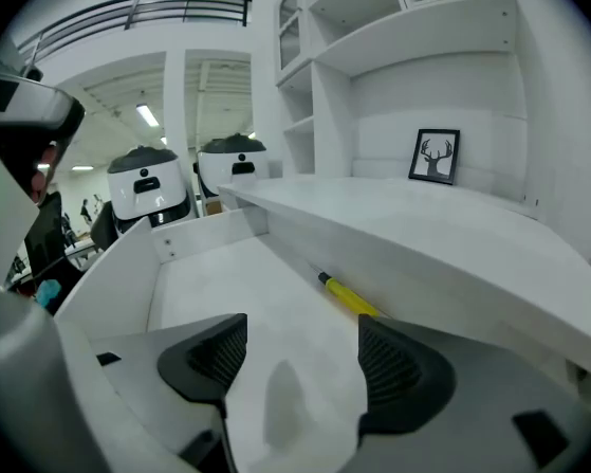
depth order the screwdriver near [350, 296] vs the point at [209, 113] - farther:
The point at [209, 113].
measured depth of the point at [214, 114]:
3.211m.
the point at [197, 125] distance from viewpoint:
3.430m.
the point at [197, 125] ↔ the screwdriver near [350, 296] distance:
5.233m.
